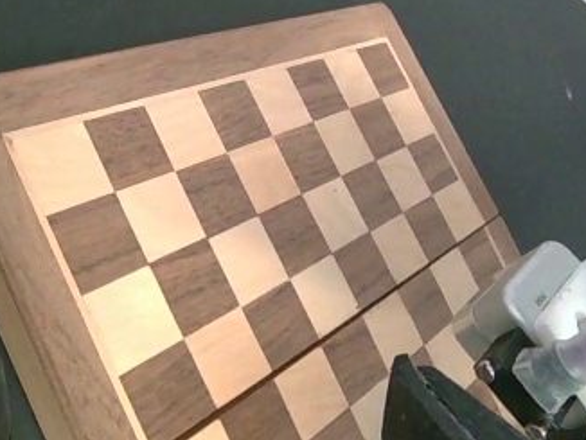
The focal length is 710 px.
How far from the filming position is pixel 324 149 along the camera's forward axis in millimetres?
345

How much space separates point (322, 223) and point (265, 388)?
84 mm

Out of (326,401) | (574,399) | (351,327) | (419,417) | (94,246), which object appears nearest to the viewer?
(419,417)

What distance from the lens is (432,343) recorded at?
1.155 ft

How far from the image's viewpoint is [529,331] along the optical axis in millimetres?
197

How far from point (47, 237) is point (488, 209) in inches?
10.69

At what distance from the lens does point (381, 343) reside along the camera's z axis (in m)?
0.329

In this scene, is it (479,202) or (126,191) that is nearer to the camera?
(126,191)

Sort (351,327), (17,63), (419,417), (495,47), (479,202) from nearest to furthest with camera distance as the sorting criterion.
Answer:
(419,417), (17,63), (351,327), (479,202), (495,47)

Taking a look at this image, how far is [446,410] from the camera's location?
81mm

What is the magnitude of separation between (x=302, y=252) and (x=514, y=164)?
255 mm

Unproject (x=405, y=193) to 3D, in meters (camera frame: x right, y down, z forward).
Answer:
(0.057, -0.015, 0.377)

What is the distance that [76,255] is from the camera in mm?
240

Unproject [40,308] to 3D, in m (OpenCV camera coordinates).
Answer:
(-0.083, 0.029, 0.226)

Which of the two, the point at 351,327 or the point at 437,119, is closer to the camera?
the point at 351,327

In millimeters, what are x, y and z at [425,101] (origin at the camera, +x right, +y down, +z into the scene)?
(76, -70, 420)

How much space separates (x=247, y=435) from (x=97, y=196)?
103mm

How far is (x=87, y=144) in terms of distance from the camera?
10.10 inches

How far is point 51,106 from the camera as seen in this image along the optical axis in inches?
9.88

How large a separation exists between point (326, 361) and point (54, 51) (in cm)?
17.4

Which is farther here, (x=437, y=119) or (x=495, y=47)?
(x=495, y=47)

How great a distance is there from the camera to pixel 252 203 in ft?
0.996

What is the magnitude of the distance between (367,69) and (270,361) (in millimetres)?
183
